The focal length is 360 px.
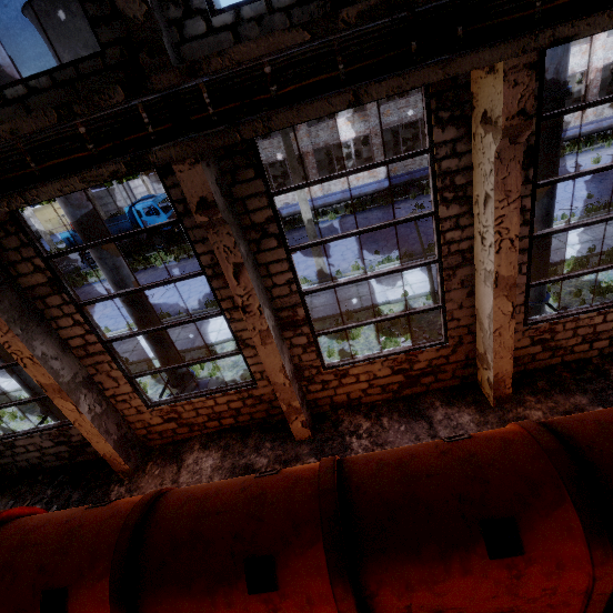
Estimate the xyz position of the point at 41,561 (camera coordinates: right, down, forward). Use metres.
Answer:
(-3.89, 3.75, 5.16)

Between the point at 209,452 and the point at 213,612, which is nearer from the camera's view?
the point at 213,612

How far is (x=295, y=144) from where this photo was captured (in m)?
23.7

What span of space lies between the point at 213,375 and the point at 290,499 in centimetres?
791

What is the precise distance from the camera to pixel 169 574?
4.68 meters

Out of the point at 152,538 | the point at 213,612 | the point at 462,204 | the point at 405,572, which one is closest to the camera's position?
the point at 405,572

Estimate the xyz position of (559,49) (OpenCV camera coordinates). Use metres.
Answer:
(4.26, -4.33, 6.07)

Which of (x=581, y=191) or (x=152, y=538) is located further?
(x=581, y=191)

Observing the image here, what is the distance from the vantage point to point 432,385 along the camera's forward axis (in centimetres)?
854

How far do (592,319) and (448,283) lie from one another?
3453 mm

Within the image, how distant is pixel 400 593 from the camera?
4253 millimetres

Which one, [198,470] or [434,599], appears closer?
[434,599]

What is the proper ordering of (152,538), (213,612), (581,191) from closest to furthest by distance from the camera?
(213,612) → (152,538) → (581,191)

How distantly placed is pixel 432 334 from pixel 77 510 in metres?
9.72

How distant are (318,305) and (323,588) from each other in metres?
10.8

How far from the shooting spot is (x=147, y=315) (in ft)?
28.5

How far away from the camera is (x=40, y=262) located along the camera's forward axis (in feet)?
22.4

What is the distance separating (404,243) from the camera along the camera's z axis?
684 inches

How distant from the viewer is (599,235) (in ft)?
43.9

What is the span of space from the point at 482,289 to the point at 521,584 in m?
4.63

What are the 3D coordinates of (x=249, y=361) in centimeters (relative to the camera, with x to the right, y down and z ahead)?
(-130, 127, 809)

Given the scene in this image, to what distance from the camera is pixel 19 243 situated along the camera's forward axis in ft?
21.8

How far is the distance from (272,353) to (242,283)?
1.60 meters
